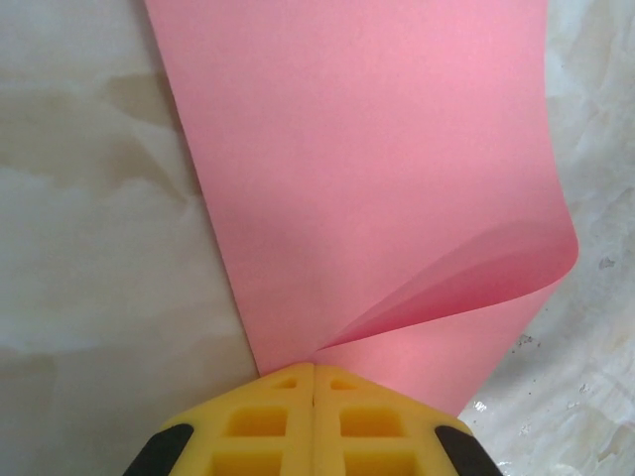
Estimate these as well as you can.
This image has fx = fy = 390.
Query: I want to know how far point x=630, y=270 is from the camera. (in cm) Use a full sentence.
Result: The depth of point x=630, y=270 is 17.3 cm.
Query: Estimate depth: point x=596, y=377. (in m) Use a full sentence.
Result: The camera sees point x=596, y=377 at a depth of 0.193 m.
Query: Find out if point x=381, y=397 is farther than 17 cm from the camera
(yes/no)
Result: no
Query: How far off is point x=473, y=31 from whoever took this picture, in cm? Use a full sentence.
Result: Point x=473, y=31 lies at roughly 8.8 cm from the camera.
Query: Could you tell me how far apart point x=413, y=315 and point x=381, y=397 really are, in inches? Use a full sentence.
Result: The distance separating point x=413, y=315 and point x=381, y=397 is roughly 1.5 in.
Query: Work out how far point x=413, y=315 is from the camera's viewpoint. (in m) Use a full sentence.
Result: The camera sees point x=413, y=315 at a depth of 0.108 m.
